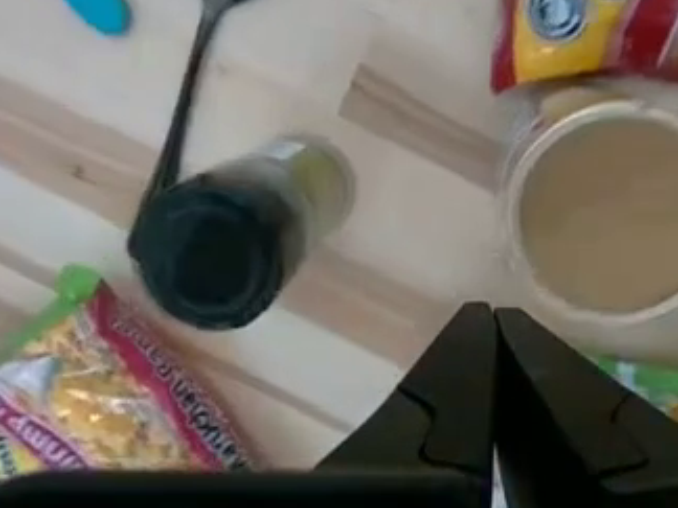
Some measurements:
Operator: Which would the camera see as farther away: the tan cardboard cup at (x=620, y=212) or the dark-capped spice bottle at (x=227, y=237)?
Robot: the dark-capped spice bottle
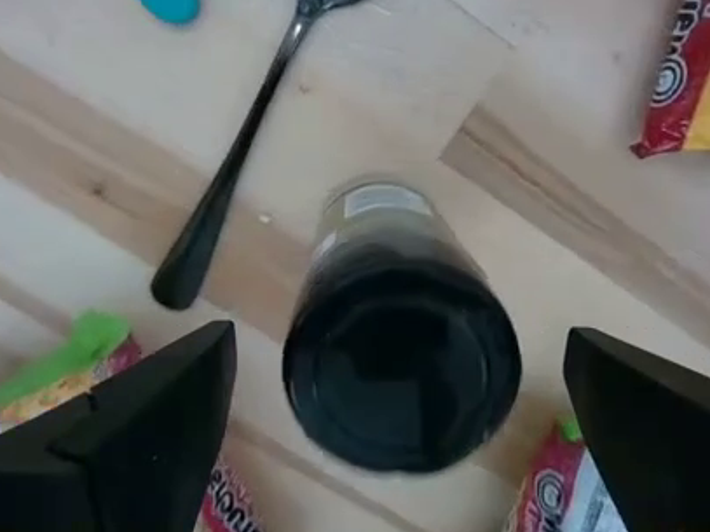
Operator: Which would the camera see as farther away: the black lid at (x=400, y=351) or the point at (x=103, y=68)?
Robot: the point at (x=103, y=68)
